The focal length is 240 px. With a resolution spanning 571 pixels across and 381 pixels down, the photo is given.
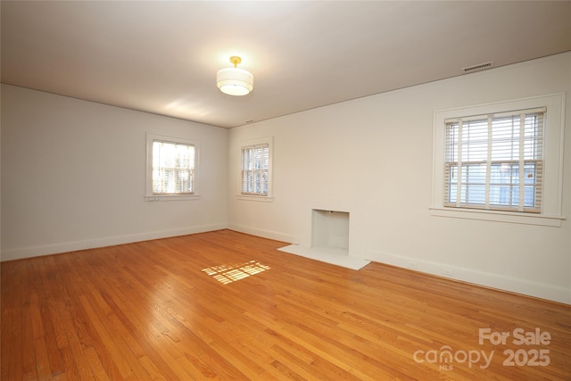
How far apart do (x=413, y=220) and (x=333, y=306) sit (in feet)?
6.61

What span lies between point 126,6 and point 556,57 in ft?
15.0

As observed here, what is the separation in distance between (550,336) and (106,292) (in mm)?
4598

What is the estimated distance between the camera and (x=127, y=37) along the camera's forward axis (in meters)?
2.60

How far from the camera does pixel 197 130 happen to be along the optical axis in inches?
247

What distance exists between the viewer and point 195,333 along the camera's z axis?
2.18 m

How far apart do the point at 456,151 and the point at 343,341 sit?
3.00m

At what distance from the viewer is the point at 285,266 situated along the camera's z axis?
3979 mm

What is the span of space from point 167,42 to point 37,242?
13.8ft

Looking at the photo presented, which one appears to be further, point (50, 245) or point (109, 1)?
point (50, 245)

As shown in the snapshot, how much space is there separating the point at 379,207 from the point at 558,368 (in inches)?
102

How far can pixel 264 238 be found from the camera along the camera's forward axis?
589cm

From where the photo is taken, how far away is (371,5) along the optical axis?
6.96 ft

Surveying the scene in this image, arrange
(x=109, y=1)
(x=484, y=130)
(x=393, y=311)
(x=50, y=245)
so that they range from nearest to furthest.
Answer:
(x=109, y=1), (x=393, y=311), (x=484, y=130), (x=50, y=245)

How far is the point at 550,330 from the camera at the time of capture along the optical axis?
2.29m

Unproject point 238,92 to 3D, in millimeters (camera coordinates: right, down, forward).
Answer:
(-589, -1233, 3066)

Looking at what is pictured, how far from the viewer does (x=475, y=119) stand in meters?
3.30

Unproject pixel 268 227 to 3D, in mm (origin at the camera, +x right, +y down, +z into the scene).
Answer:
(-422, 887, 5918)

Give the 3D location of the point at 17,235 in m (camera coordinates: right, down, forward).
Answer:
(-4.43, 0.74, 4.03)

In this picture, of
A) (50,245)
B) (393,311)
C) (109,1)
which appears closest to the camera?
(109,1)

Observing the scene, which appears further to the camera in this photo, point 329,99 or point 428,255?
point 329,99

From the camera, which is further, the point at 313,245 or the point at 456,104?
the point at 313,245

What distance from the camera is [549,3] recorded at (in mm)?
2064
